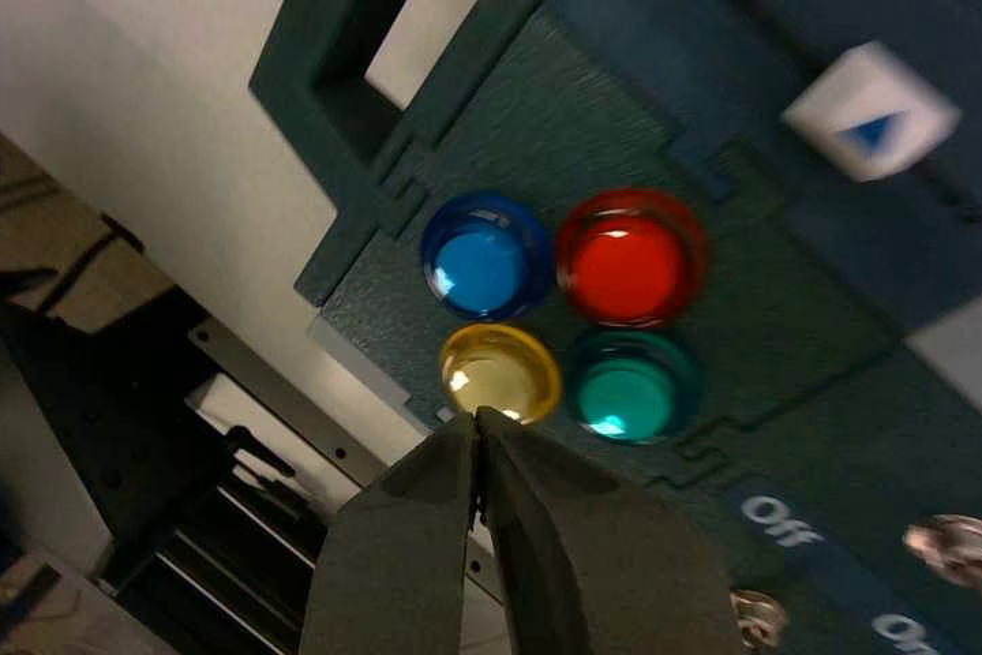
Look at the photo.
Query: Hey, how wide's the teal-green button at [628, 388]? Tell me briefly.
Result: To fit around the teal-green button at [628, 388], the fingers should spread 22mm.
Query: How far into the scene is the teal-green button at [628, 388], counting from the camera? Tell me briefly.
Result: In this image, the depth of the teal-green button at [628, 388] is roughly 138mm.
